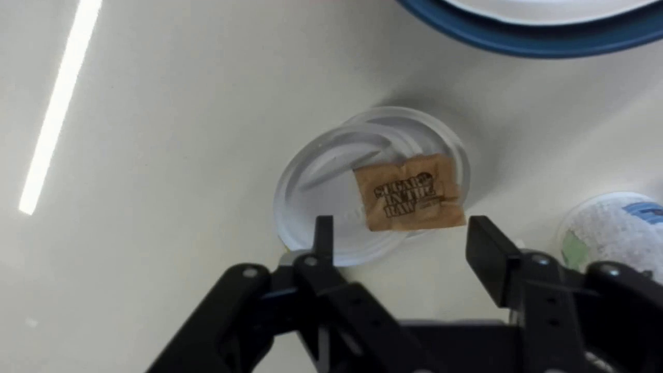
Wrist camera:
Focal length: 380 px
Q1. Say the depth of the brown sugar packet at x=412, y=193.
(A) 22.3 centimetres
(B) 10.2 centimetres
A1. A

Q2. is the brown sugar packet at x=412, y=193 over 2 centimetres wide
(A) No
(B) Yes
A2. B

